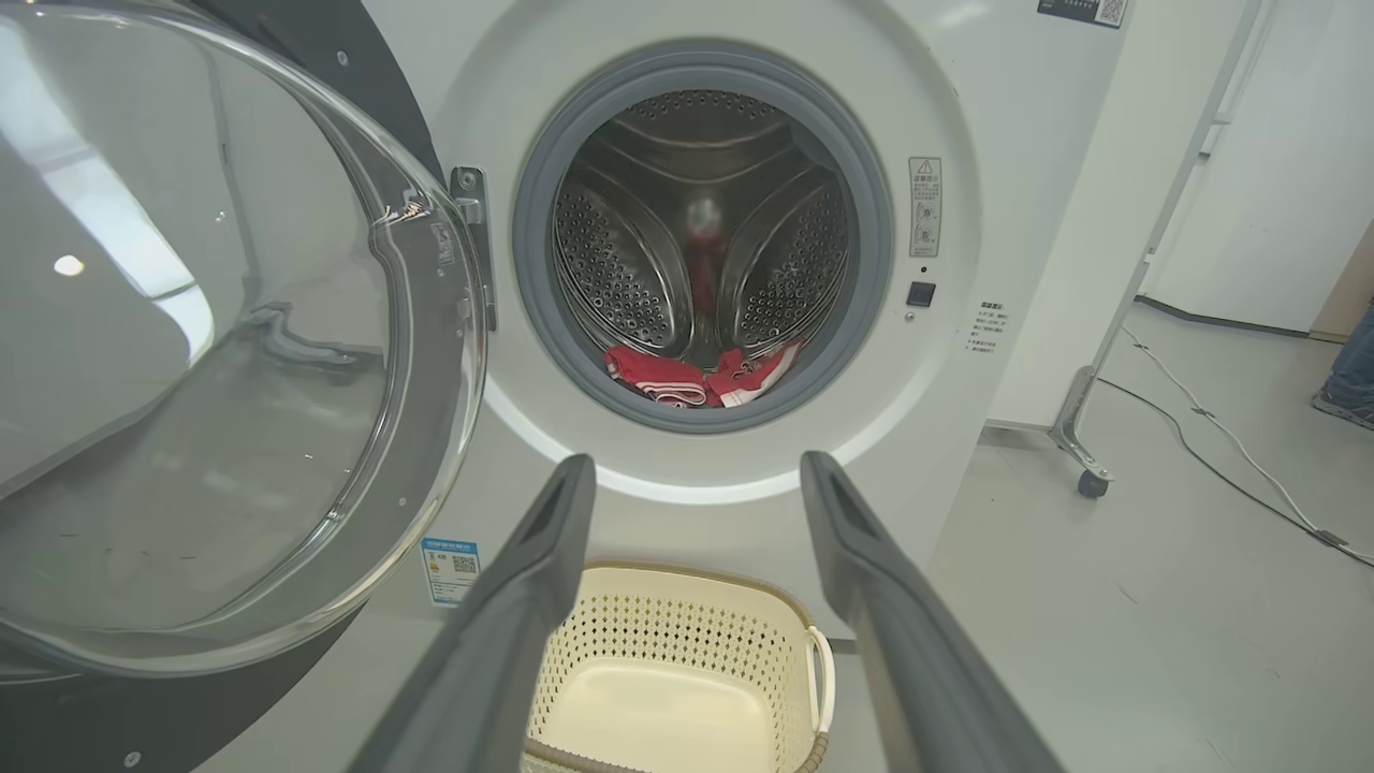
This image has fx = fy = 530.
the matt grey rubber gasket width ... 33 cm.
